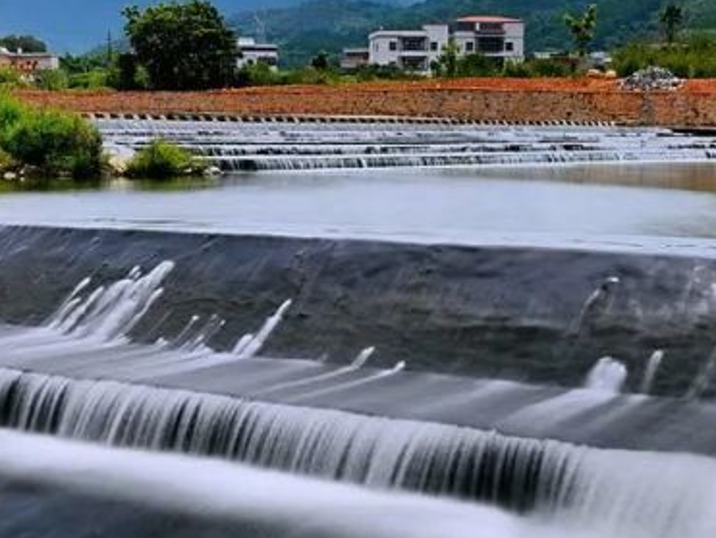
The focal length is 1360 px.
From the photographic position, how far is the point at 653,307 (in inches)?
283

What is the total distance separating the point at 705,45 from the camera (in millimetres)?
63297

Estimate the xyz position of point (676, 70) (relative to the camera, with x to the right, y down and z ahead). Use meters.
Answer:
(13.62, -8.51, 58.51)

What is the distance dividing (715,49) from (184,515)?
193ft

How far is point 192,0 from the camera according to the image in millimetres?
57105

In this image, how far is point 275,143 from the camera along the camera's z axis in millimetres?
25528

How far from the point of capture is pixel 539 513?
5.77 m

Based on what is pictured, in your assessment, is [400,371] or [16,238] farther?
[16,238]

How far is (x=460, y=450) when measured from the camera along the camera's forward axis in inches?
239

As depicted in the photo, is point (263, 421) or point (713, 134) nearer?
point (263, 421)

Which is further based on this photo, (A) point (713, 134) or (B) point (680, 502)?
(A) point (713, 134)

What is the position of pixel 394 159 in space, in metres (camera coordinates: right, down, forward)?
(0.63, -1.89, 23.36)

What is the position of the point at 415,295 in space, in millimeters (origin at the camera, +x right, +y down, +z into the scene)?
(341, 159, 8013)

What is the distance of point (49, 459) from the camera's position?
6.82 m

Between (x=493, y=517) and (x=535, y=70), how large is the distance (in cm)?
5567

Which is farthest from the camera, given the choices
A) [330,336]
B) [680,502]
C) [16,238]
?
[16,238]

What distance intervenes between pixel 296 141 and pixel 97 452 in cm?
2001

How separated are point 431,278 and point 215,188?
10.7 metres

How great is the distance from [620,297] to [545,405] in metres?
1.00

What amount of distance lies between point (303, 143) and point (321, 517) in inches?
800

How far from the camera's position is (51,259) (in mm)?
9846

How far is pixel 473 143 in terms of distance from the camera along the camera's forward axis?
89.4ft

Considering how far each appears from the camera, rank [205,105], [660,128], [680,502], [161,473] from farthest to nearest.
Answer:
[205,105]
[660,128]
[161,473]
[680,502]
